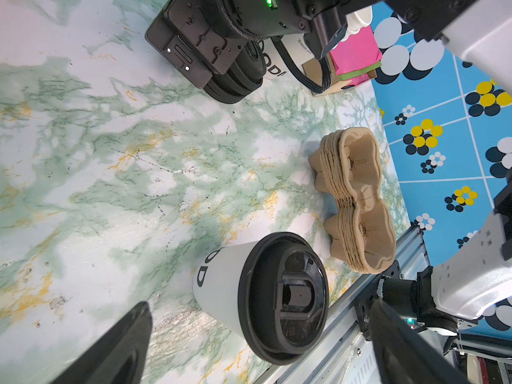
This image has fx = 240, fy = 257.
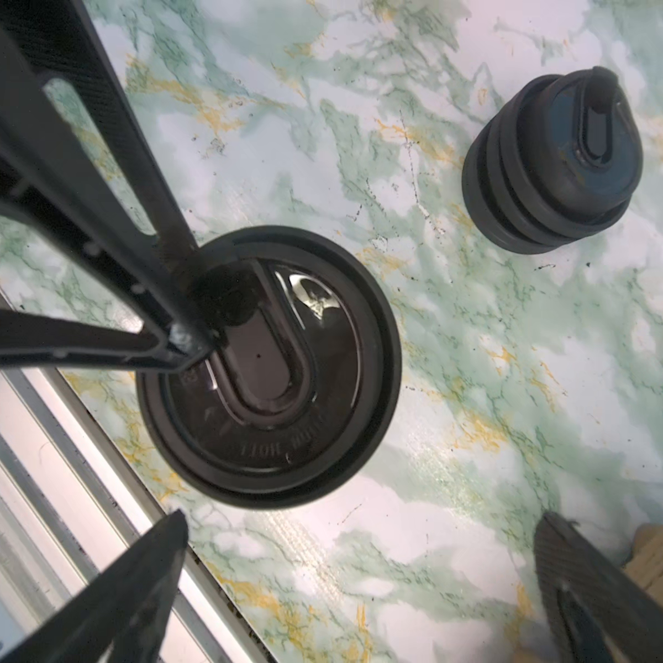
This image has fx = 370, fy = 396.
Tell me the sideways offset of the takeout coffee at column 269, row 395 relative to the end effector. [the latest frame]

Left by 2.5 cm.

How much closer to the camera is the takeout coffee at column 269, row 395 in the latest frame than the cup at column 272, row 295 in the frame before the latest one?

5.0 cm.

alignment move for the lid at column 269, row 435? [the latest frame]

Left by 2.5 cm, up by 0.8 cm.

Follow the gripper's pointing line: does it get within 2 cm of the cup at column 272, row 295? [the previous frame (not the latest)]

No.

